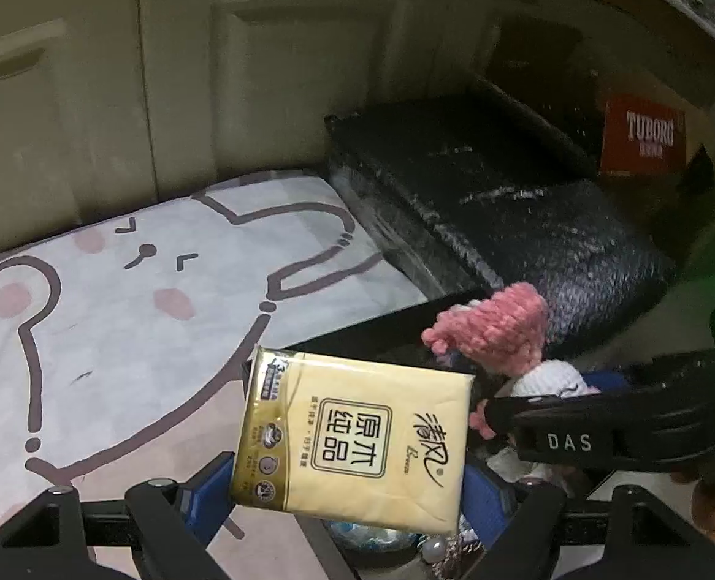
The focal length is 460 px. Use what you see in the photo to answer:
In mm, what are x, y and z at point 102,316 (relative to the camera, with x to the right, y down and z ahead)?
(-221, 17, 353)

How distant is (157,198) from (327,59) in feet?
0.79

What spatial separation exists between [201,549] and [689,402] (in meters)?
0.14

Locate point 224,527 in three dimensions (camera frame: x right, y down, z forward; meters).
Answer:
(-0.084, 0.147, 0.250)

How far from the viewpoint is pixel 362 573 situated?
242 millimetres

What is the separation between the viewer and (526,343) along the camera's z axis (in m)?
0.23

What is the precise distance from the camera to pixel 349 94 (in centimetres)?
51.0

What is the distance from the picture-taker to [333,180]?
1.737 feet

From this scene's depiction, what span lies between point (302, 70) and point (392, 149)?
0.13m

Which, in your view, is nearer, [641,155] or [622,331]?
[622,331]

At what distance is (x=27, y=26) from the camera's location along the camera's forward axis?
26.3cm

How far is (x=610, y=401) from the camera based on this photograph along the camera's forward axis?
14.6 cm

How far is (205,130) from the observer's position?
1.474 ft

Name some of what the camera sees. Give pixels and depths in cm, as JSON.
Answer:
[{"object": "gold tissue pack", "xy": [354, 440], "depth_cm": 13.0}]

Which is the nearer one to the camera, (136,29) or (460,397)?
(460,397)

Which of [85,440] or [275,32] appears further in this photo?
[275,32]

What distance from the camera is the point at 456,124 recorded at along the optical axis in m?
0.50

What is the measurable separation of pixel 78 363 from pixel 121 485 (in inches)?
4.57
